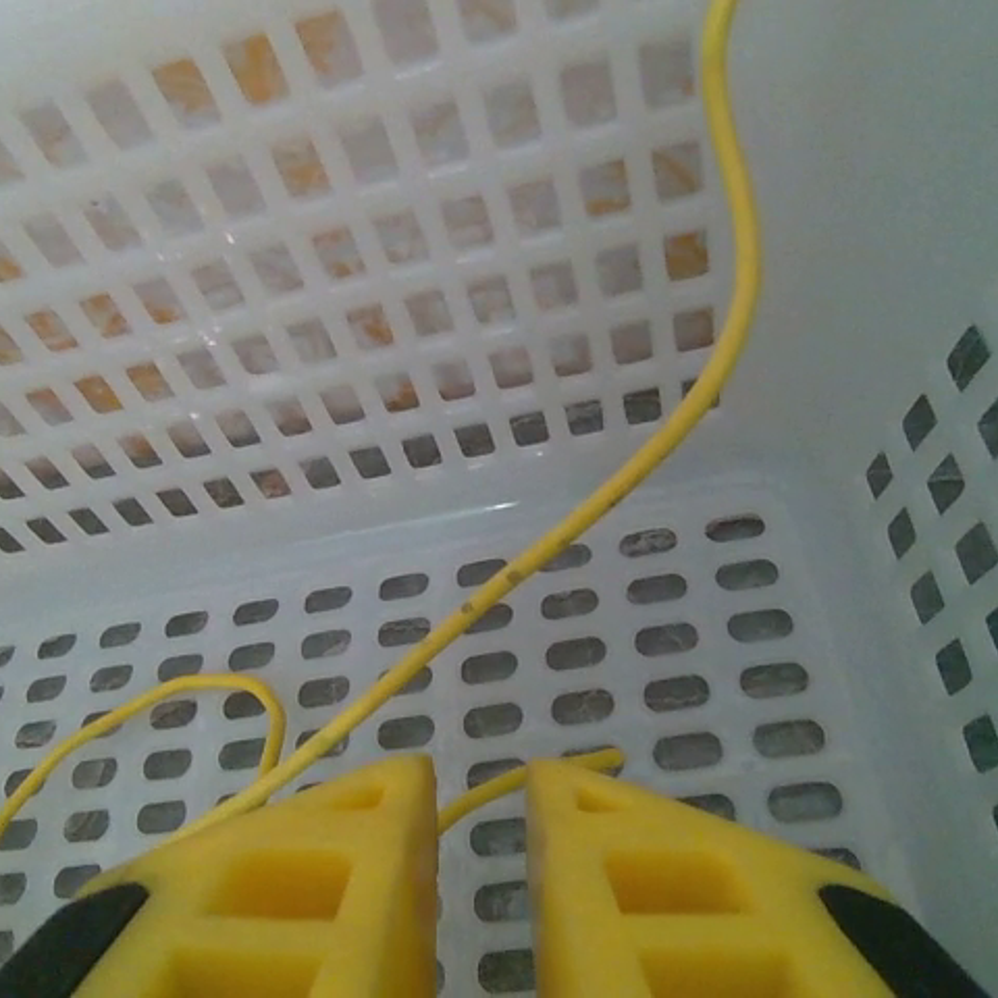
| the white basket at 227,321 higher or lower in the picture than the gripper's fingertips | higher |
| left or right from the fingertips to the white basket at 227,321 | left |
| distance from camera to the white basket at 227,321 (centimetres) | 14 |
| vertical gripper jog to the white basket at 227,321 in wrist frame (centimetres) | 4 up |
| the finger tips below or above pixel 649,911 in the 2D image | above |
